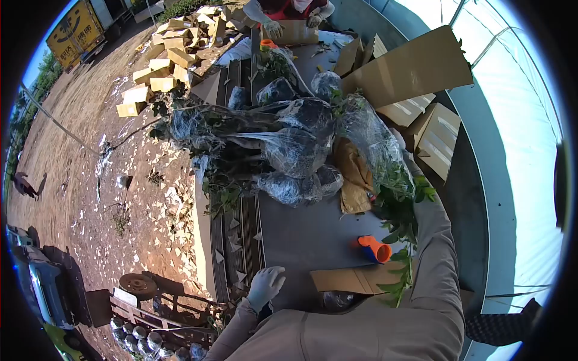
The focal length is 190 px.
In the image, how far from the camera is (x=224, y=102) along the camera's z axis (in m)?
1.161

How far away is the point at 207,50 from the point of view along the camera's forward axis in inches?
79.09

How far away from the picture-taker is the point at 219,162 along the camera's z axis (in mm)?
638

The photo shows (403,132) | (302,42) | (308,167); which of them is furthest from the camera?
(302,42)

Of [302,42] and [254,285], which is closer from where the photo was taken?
[254,285]

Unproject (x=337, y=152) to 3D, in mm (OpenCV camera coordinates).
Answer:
(220, -142, 770)

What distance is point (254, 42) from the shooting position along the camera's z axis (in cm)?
98.2

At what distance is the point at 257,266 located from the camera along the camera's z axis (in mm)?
863

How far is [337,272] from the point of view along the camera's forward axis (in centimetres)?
61.5

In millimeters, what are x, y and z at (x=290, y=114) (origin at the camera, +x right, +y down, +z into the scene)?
(10, -206, 514)

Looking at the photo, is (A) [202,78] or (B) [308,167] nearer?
(B) [308,167]

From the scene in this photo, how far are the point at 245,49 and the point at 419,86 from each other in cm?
211.7

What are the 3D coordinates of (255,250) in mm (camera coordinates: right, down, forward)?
(-157, 333, 889)

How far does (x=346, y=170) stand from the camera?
71.4cm

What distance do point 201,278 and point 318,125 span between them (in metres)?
1.473

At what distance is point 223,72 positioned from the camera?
1.238m

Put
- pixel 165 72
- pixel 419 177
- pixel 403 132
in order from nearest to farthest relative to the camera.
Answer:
pixel 419 177 → pixel 403 132 → pixel 165 72

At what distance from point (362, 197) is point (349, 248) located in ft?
0.708

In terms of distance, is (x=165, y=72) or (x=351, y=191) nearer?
(x=351, y=191)

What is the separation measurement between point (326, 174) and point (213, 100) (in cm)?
106.0

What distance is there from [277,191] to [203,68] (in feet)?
7.576

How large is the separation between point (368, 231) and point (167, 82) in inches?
99.46

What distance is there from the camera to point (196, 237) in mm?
1374
